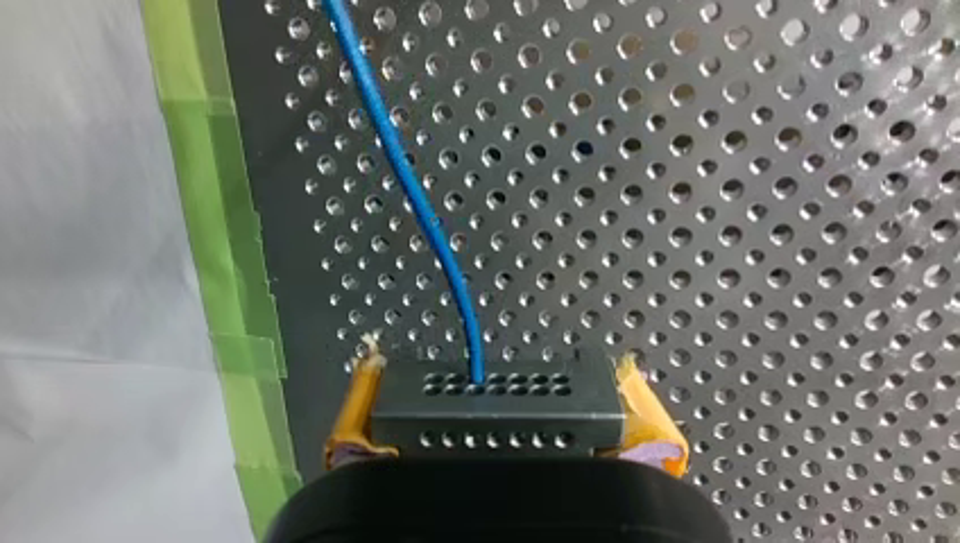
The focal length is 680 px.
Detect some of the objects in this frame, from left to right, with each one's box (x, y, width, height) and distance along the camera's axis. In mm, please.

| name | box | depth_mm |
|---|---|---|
| white plastic sheet | [0, 0, 251, 543] | 437 |
| green tape | [143, 0, 158, 538] | 315 |

